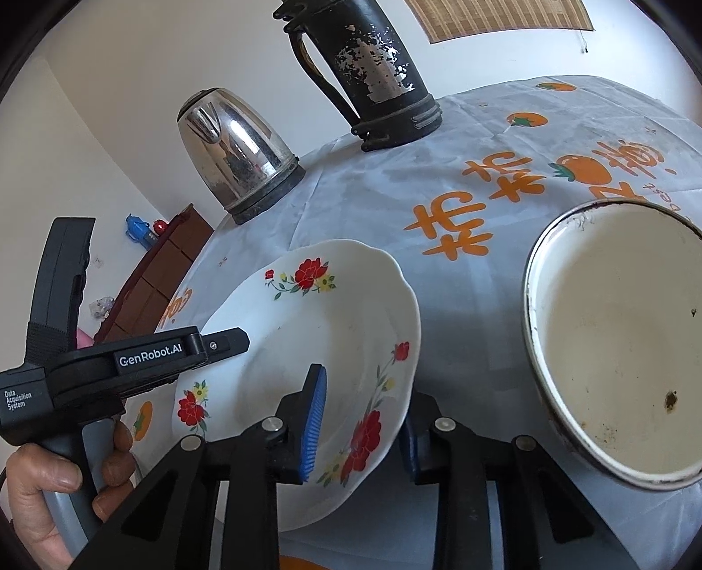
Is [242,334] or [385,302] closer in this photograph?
[385,302]

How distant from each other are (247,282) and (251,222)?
251 mm

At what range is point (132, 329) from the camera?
53.76 inches

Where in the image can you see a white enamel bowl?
[619, 351]

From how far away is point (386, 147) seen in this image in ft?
1.122

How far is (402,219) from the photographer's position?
8.26 inches

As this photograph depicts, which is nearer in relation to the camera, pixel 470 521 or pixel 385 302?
pixel 470 521

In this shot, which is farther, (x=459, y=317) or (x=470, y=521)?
(x=459, y=317)

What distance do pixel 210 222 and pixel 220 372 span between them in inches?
94.04

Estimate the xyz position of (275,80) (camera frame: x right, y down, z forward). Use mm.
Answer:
(-456, -1239, 1261)

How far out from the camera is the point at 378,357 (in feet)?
0.398

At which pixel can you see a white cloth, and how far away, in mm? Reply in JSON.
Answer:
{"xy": [477, 142], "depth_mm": 243}

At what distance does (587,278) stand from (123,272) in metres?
2.597

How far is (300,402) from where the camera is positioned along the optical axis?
0.293 ft

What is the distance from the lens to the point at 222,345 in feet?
0.529

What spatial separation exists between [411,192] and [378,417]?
7.81 inches

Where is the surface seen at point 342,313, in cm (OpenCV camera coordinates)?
(-0.5, 1.7, 15.9)

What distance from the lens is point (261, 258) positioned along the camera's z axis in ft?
0.976

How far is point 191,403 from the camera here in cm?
15.3
